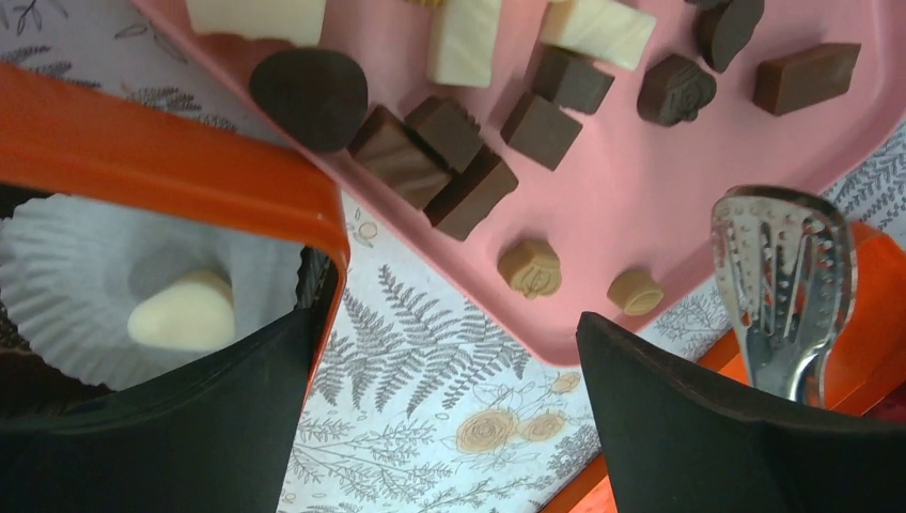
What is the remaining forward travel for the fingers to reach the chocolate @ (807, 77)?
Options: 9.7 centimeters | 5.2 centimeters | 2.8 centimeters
9.7 centimeters
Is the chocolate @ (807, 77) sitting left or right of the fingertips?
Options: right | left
right
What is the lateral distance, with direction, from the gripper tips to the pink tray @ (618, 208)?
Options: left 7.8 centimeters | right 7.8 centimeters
right 7.8 centimeters
